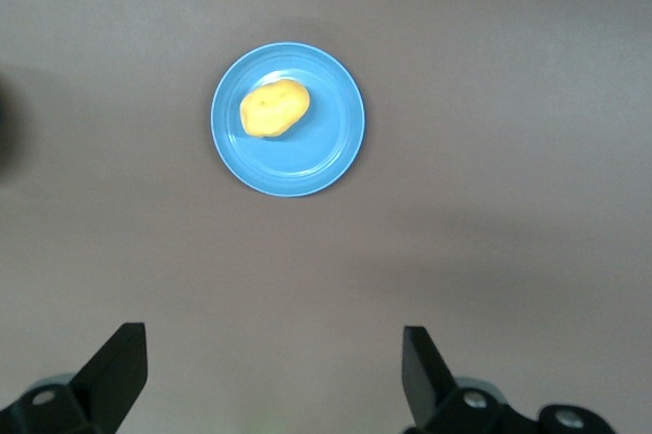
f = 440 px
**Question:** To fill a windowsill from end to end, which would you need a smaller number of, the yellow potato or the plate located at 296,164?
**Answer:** The plate.

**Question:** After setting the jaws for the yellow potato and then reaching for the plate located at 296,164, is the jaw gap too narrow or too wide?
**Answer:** Too narrow.

